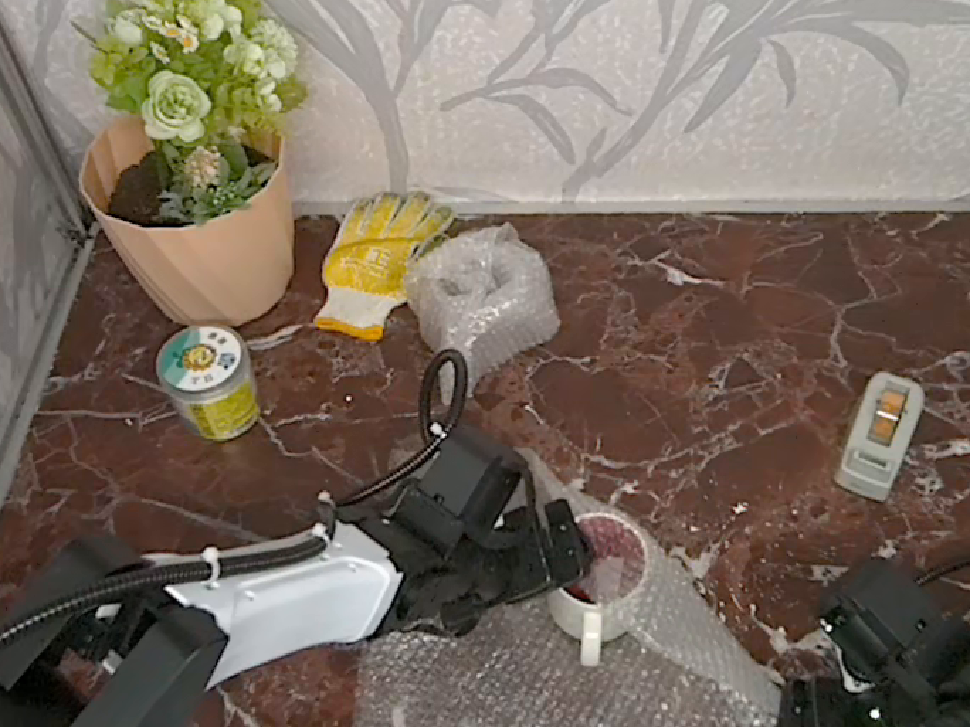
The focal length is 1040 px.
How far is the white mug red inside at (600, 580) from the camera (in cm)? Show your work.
True size ≈ 11.0 cm
Opposite edges: (578, 643), (622, 517)
Size in pixels = √((622 - 578)² + (643 - 517)²) = 133 px
Depth = focal length × true size / size in pixels = 1040 × 11.0 / 133 = 86.0 cm
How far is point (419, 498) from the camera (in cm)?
73.0
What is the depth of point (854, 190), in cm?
126.4
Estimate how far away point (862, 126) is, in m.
1.195
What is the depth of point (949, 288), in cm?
116.2
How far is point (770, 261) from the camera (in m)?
1.193
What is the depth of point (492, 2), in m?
1.062
